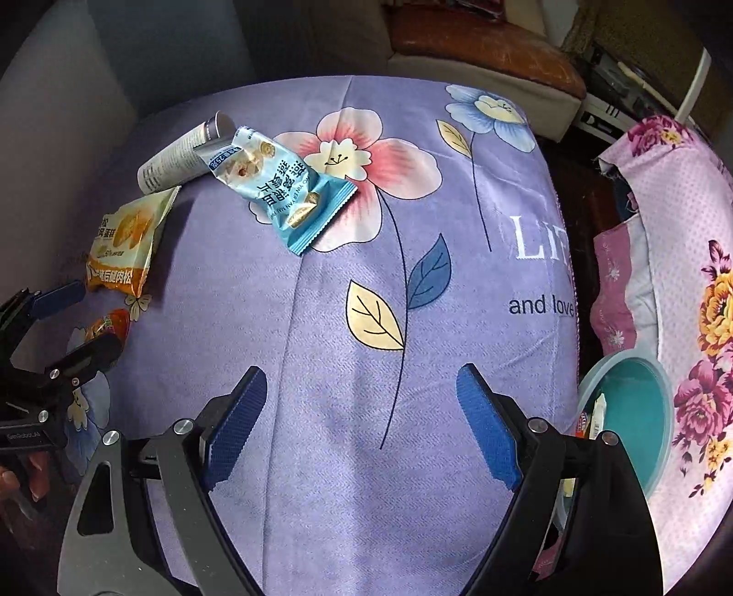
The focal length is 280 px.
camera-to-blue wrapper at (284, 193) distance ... 0.197 m.
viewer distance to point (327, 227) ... 0.207 m.
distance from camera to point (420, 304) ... 0.185 m.
